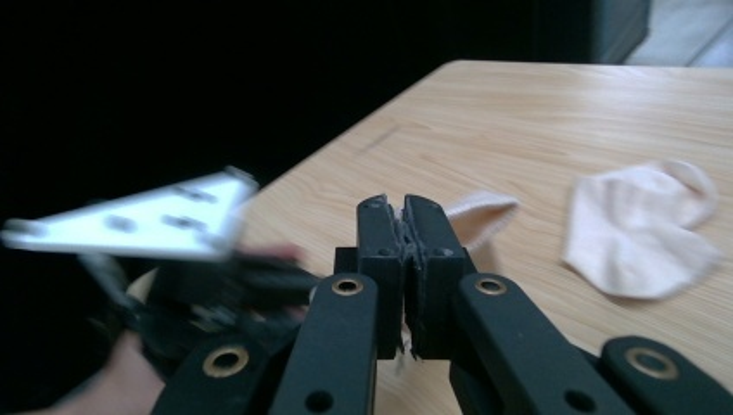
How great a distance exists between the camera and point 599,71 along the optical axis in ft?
1.506

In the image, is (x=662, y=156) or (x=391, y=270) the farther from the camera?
(x=662, y=156)

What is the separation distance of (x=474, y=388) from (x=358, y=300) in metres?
0.027

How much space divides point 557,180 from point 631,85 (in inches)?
7.17

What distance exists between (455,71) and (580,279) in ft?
1.448

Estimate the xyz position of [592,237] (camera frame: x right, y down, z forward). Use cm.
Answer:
(16.3, 2.2, 26.9)

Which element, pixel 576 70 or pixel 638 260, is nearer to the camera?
pixel 638 260

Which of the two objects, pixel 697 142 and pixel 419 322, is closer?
pixel 419 322

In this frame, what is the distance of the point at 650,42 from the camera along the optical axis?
5.162 feet

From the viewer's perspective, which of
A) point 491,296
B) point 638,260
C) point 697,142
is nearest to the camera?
point 491,296

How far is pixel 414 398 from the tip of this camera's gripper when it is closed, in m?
0.167

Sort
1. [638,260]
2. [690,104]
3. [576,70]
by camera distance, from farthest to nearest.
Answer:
1. [576,70]
2. [690,104]
3. [638,260]

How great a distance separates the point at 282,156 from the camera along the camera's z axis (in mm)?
1066

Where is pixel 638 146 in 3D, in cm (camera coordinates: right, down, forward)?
(24.7, -5.5, 33.7)

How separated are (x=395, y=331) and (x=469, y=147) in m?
0.374

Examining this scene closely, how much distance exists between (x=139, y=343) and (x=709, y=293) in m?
0.312

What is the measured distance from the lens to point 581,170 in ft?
1.112

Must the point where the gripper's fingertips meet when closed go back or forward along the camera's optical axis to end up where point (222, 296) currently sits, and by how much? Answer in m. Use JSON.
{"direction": "forward", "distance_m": 0.080}

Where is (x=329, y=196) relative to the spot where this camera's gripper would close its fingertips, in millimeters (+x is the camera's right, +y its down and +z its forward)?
(-52, -19, 335)

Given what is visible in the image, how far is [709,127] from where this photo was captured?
1.071ft

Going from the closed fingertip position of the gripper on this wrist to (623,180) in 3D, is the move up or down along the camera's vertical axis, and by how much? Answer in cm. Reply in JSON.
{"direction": "up", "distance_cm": 2.7}

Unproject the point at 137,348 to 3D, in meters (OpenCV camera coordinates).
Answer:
(-0.103, 0.063, 0.167)

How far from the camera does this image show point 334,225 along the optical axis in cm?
39.9

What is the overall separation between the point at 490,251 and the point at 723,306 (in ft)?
0.455

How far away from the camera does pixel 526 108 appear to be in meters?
0.451

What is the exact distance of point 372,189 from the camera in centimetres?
42.8

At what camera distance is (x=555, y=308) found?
0.247 meters
